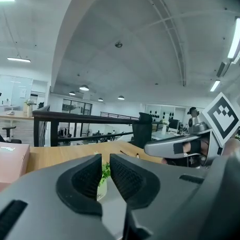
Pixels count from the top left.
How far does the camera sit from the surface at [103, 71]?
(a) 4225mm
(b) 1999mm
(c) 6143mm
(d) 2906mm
a
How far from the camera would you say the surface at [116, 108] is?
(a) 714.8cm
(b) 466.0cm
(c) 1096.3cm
a
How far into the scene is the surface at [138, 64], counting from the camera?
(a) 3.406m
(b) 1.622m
a
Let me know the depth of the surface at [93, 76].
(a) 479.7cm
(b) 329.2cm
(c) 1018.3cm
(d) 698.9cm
a
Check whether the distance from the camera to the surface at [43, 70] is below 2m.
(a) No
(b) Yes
a
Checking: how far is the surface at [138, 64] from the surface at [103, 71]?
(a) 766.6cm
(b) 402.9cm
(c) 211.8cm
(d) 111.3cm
c
